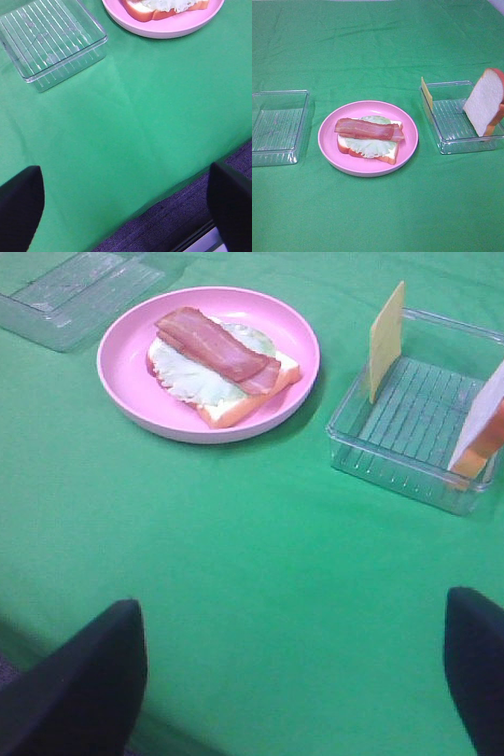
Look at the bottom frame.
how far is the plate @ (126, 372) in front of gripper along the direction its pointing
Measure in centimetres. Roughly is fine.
42 centimetres
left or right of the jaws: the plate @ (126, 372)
Left
